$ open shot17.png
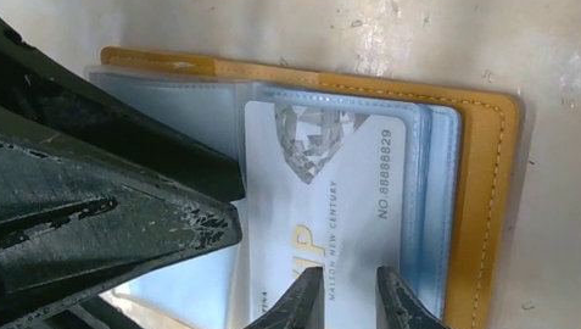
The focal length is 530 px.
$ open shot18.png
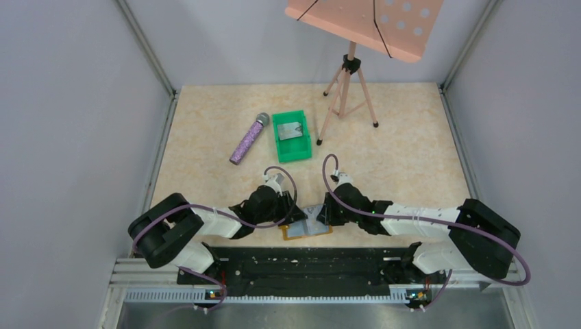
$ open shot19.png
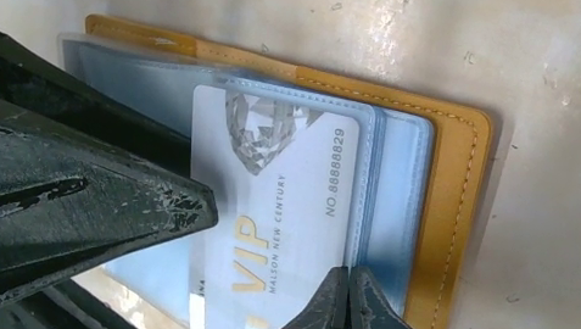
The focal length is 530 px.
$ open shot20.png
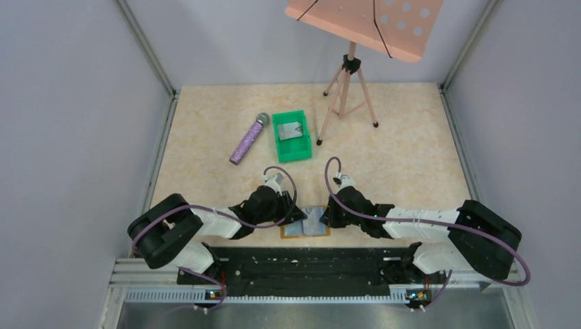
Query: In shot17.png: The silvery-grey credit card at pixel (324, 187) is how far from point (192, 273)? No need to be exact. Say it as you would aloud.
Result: Seventy-two millimetres
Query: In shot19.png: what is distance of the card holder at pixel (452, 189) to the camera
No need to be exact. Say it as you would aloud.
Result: One hundred thirty-one millimetres
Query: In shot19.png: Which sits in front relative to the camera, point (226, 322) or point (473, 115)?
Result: Point (473, 115)
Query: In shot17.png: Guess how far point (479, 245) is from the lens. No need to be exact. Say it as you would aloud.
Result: One hundred thirty-six millimetres
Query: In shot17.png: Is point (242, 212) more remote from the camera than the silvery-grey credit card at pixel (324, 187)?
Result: Yes
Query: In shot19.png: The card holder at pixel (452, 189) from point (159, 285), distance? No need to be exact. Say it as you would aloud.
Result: One hundred fourteen millimetres
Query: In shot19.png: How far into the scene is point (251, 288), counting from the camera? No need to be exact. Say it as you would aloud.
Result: One hundred sixty-six millimetres
